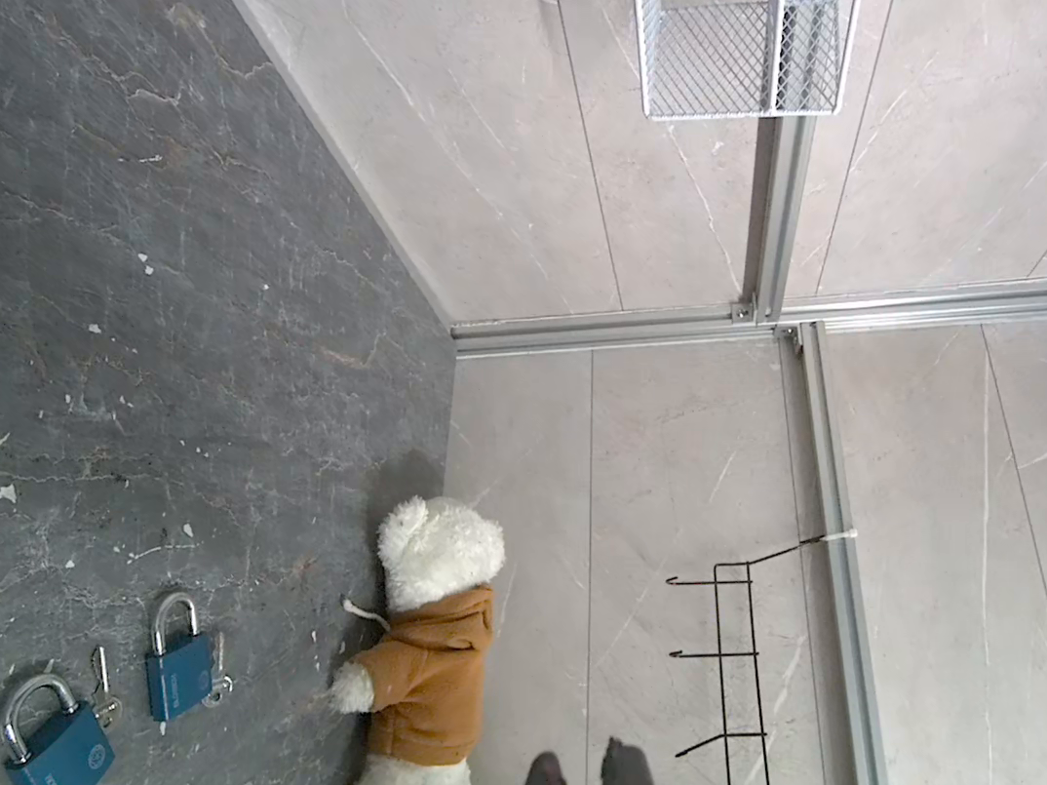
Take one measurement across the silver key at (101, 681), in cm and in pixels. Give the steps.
Actual span ~ 3.7 cm
Endpoints: (94, 651), (112, 722)
Apparent span = sqrt((112 - 94)**2 + (722 - 651)**2) = 73 px
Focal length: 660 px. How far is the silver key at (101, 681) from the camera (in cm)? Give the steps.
Distance from the camera = focal length * actual span / apparent span = 660 * 3.7 / 73 = 33.5 cm
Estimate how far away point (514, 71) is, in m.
0.56
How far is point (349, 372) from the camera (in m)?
0.60
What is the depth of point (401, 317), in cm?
71.1
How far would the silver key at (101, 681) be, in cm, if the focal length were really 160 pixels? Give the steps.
Distance from the camera = focal length * actual span / apparent span = 160 * 3.7 / 73 = 8.1 cm
